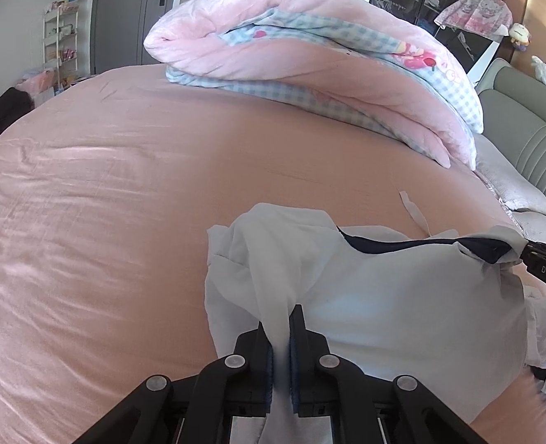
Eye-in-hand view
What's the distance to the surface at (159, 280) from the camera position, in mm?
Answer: Close to 203 mm.
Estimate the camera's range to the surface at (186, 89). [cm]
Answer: Somewhere near 61.5 cm.
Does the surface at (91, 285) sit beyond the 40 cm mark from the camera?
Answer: no
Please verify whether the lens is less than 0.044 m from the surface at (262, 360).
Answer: no
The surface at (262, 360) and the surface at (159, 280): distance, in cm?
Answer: roughly 16.0 cm
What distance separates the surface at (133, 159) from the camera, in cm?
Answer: That's 33.3 cm.
